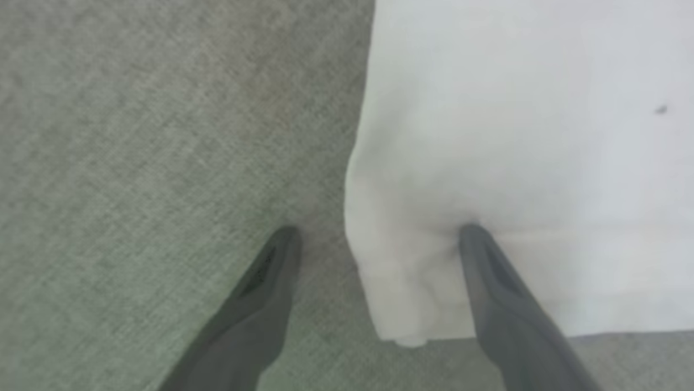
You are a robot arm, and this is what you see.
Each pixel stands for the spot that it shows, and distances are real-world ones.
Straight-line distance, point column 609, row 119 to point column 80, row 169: 11.4 centimeters.
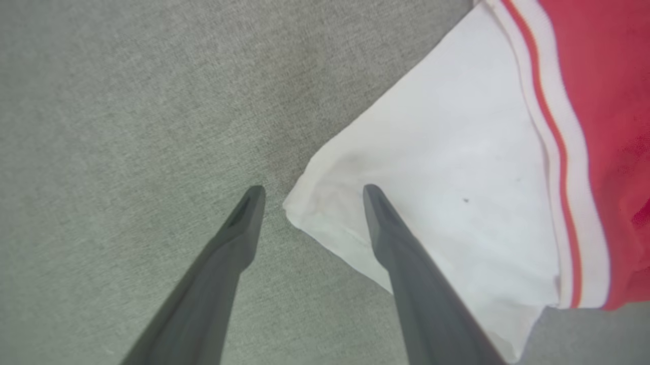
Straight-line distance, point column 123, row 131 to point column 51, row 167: 4.9 centimeters.
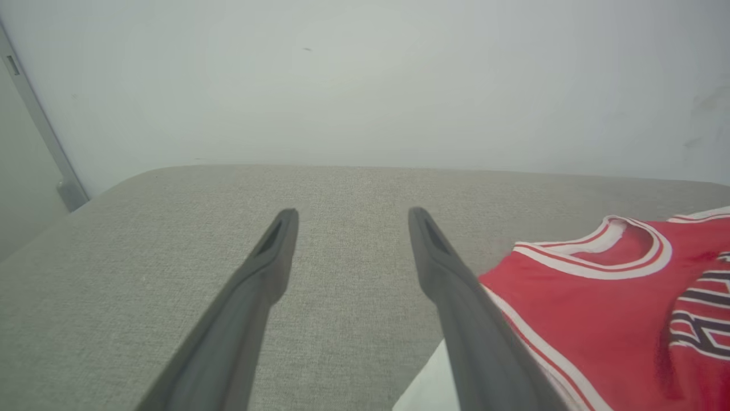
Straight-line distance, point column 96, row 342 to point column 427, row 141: 57.4 centimeters.
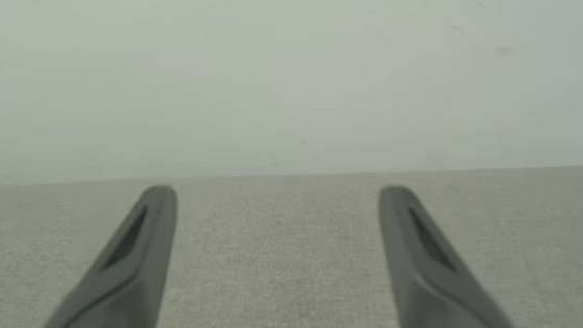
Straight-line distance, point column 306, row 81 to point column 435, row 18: 15.9 centimeters.
